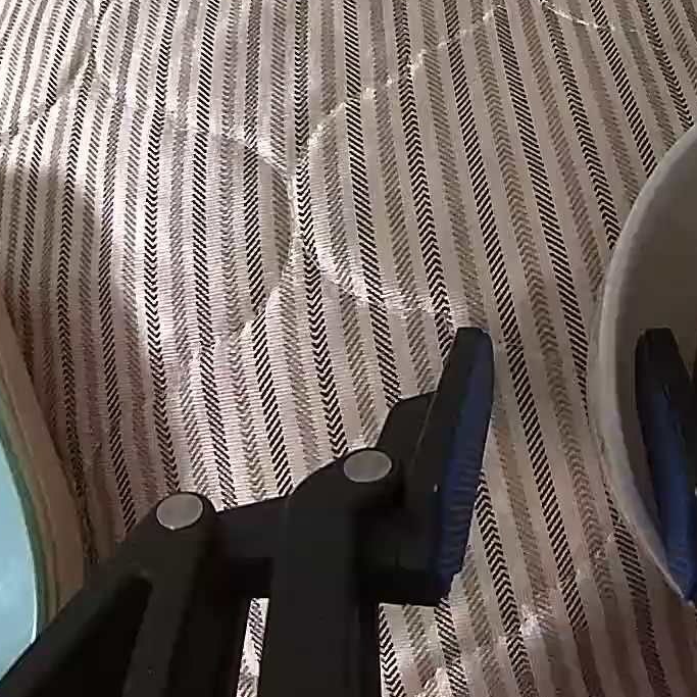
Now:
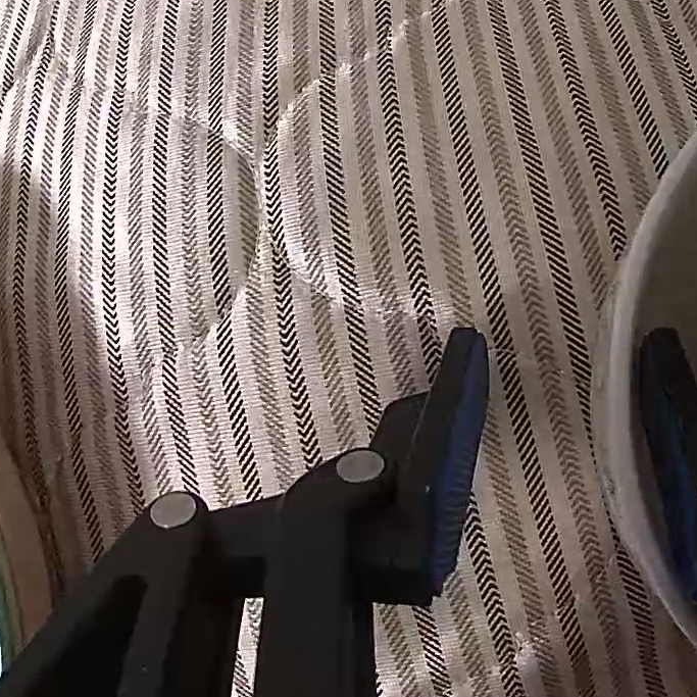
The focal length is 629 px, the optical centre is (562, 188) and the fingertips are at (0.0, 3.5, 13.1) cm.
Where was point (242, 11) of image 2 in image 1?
[274, 40]
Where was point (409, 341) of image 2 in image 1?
[428, 335]
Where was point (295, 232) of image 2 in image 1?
[324, 238]
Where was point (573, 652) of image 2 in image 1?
[573, 624]
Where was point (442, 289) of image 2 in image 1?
[457, 289]
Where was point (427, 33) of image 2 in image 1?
[443, 61]
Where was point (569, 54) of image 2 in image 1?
[572, 80]
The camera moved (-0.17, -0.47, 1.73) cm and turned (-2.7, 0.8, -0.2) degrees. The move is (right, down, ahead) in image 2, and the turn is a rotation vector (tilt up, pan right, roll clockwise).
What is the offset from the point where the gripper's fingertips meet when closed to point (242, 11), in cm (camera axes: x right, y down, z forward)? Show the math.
Match in image 1: (274, 40)
Lens distortion: too large to triangulate
Depth by eye: about 15.6 cm
Right of the camera: about -9.1 cm
Down from the camera: about -5.0 cm
From the fingertips = (right, down, depth) - fingertips = (-9.1, -5.0, 15.6) - (0.0, 3.5, 13.1) = (-9.1, -8.5, 2.5) cm
Is that point where the fingertips would close? no
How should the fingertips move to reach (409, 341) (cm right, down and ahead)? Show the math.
Match in image 1: (428, 335)
Lens distortion: small
With the camera's turn undone = (428, 335) rotated by (2.7, -0.8, 0.2) degrees = (420, 304)
Disparity in y = 304 - 341 = -37 px
Pixels from centre = 304 - 188 = 116 px
Depth = (focal length * move down - pixels from centre * move ahead) / disparity = (629 * (-0.47) - 116 * 1.73) / (-37) = (-295.63 - 200.68) / (-37) = -496.31 / (-37) = 13.4 cm
Right of the camera: about -3.4 cm
Down from the camera: about 3.4 cm
From the fingertips = (right, down, depth) - fingertips = (-3.4, 3.4, 13.4) - (0.0, 3.5, 13.1) = (-3.4, -0.1, 0.3) cm
Is that point where the fingertips would close? maybe
